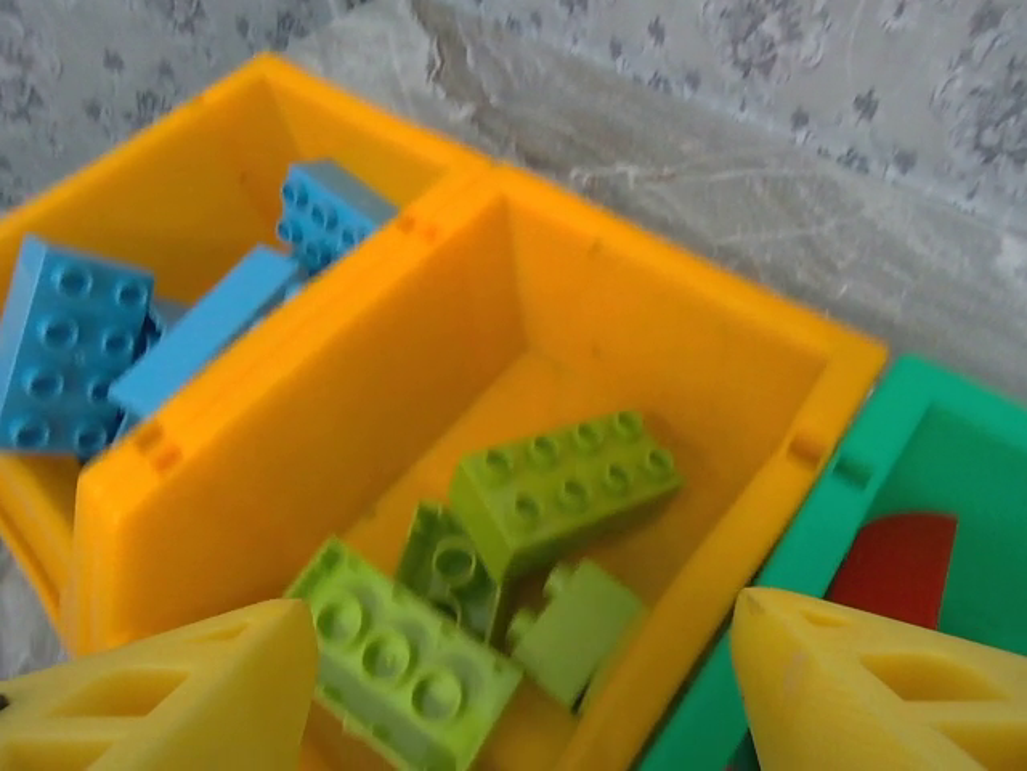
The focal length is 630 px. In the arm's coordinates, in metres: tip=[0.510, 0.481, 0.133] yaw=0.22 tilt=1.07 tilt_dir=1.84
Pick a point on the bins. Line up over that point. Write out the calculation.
Bins: pixel (289, 482)
Where the gripper would land: (550, 702)
Gap right in the image ~ -0.070 m
Gap up in the image ~ 0.056 m
Image right, in the arm's axes = (cos(yaw), sin(yaw)) = (cos(0.22), sin(0.22)) = (0.976, 0.218)
Image up, in the arm's axes = (-sin(yaw), cos(yaw)) = (-0.218, 0.976)
Move = gap right * image right + gap up * image up = -0.070 * (0.976, 0.218) + 0.056 * (-0.218, 0.976) = (-0.081, 0.039) m
Goal = tip + move = (0.510, 0.481) + (-0.081, 0.039) = (0.429, 0.520) m
Length of the move = sqrt((-0.081)**2 + 0.039**2) = 0.090 m
Lined up before moving (within 0.02 m)? 0.090 >= 0.02, so no
